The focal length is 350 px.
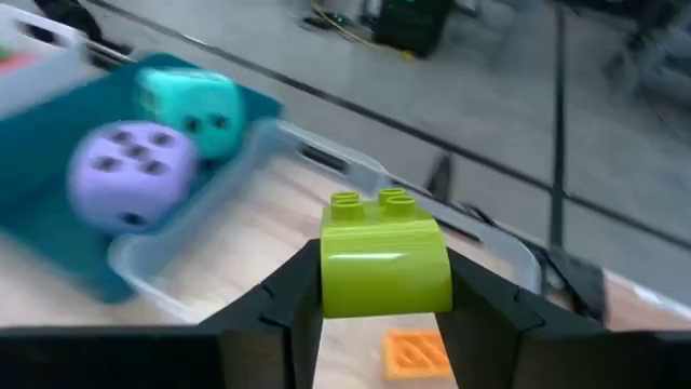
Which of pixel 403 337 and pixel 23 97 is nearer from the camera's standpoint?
pixel 403 337

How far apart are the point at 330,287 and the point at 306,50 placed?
103.24 inches

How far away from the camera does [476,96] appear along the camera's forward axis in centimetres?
242.8

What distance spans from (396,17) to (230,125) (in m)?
2.626

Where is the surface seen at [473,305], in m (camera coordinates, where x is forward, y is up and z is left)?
(0.075, -0.023, -0.027)

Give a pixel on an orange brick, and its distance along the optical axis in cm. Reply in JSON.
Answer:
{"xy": [416, 351], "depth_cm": 28.4}

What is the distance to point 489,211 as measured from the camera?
1687 mm

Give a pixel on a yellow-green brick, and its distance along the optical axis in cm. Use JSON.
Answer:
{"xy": [385, 254], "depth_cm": 8.8}

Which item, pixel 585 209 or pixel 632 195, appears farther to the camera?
pixel 632 195

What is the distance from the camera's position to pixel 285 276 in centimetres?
7.9

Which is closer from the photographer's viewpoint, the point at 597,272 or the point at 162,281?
the point at 162,281

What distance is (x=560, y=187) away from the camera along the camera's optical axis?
191.0cm

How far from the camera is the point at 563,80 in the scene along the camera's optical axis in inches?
113.19

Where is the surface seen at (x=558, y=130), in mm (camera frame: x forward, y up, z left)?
(2326, 433, -1415)

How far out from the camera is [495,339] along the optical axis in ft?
0.220

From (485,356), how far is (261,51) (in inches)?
100.97

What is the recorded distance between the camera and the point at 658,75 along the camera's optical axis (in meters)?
2.650

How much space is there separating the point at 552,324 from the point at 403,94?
2349mm

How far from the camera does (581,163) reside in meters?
2.099
